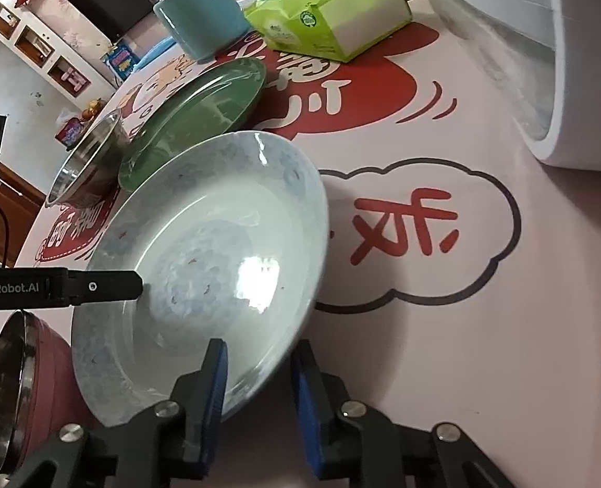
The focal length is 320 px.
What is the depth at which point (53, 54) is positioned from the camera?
5.390 ft

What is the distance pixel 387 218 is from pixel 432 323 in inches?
2.11

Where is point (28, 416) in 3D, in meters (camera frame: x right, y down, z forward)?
(-0.133, 0.085, 0.097)

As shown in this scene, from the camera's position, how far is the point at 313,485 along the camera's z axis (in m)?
0.096

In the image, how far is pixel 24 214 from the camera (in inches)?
98.68

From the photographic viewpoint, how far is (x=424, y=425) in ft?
0.308

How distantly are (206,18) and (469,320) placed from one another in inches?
17.74

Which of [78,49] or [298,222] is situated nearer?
[298,222]

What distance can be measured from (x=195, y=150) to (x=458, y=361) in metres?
0.189

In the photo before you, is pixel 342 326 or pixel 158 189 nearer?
pixel 342 326

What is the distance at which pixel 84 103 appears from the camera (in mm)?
2125

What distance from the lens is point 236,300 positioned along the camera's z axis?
15.0 centimetres

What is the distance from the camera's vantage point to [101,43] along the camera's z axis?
173.5cm

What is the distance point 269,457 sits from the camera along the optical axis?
0.109m

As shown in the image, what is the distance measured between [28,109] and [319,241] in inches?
162.94

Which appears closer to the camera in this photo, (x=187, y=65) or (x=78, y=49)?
(x=187, y=65)

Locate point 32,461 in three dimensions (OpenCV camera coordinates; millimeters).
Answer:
(-61, 51, 41)

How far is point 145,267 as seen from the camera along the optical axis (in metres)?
0.194

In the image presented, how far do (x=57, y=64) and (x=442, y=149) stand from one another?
298.7 centimetres

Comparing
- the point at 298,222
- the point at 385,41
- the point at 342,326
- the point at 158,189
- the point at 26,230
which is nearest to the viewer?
the point at 342,326

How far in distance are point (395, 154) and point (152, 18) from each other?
7.807 ft

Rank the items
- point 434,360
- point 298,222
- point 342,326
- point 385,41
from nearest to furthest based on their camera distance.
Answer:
point 434,360 → point 342,326 → point 298,222 → point 385,41

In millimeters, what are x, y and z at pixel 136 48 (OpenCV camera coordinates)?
(-1169, -1521, 1852)
